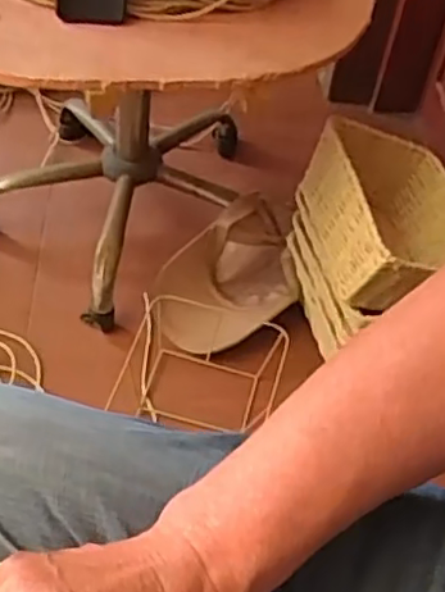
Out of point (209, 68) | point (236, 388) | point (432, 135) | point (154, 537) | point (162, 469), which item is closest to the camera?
point (154, 537)

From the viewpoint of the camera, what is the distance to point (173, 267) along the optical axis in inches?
45.11

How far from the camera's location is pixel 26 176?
1.115 m

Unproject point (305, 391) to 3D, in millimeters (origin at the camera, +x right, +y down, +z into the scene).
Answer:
(41, 49, 392)

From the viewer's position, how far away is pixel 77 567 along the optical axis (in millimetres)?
313

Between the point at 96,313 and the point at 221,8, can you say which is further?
the point at 96,313

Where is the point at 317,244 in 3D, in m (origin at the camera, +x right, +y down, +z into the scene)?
(0.115, -0.063, 0.981)

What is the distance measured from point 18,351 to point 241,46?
0.476 metres

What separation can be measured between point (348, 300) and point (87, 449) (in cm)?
54.7

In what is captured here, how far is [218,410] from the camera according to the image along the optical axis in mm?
1003

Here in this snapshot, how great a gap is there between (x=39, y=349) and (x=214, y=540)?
0.726 m

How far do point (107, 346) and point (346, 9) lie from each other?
0.517 m

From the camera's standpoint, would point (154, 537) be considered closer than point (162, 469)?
Yes

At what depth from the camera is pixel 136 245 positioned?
118.5cm

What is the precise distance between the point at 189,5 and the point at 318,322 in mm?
435

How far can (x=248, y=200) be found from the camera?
111.8 centimetres

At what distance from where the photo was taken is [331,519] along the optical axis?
0.356 m

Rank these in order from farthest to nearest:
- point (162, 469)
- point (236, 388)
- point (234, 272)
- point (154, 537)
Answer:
point (234, 272), point (236, 388), point (162, 469), point (154, 537)

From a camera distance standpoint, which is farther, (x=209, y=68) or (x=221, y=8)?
(x=221, y=8)

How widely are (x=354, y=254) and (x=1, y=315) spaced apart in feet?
1.621

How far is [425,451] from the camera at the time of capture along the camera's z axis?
0.376 metres

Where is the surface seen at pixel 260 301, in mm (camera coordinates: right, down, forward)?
(51, 10, 1088)

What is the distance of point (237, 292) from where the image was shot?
1.159 metres
